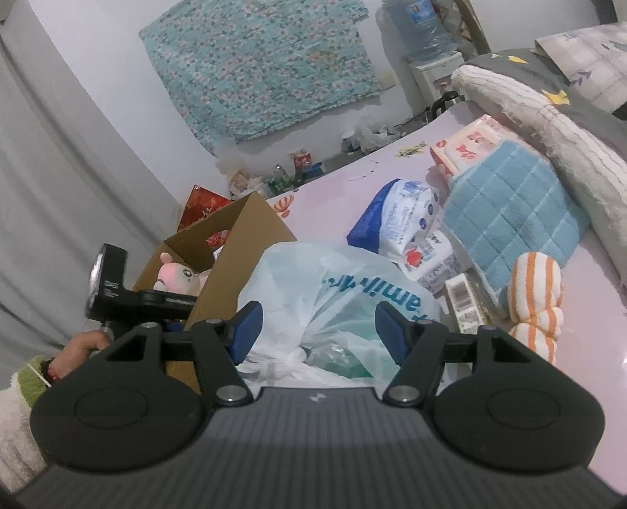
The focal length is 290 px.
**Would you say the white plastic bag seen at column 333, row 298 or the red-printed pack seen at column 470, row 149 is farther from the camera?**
It would be the red-printed pack.

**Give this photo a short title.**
Gripper over a cluttered pink surface

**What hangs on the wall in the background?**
A light blue patterned cloth hangs on the white wall.

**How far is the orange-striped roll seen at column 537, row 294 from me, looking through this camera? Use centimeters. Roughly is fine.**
18 cm from the camera.

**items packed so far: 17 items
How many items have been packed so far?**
17 items have been packed so far.

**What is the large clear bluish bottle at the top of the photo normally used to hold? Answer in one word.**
Water

